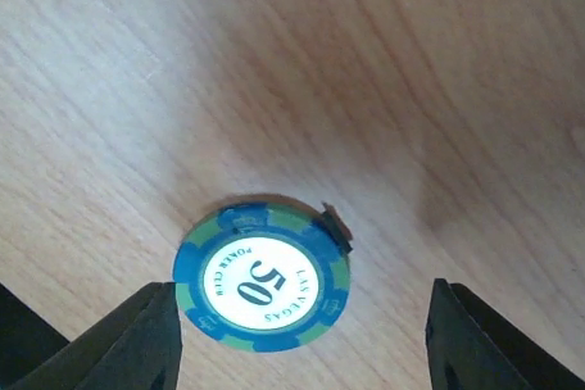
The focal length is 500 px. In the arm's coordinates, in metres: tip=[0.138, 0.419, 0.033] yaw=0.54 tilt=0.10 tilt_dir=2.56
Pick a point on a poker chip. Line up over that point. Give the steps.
Poker chip: pixel (262, 266)
Spot straight below the gripper: (307, 261)
Gap right in the image ≈ -0.010 m
Gap up in the image ≈ -0.001 m
Image right, in the arm's axes = (cos(yaw), sin(yaw)) = (cos(0.54), sin(0.54)) = (0.858, 0.514)
Image up, in the arm's axes = (-sin(yaw), cos(yaw)) = (-0.514, 0.858)
Move = gap right × image right + gap up × image up = -0.010 × (0.858, 0.514) + (-0.001) × (-0.514, 0.858) = (-0.008, -0.006) m
Goal = tip + move = (0.138, 0.419) + (-0.008, -0.006) = (0.130, 0.413) m
Distance to move = √((-0.008)² + (-0.006)²) = 0.010 m
Lined up already (within 0.02 m)? 0.010 < 0.02, so yes
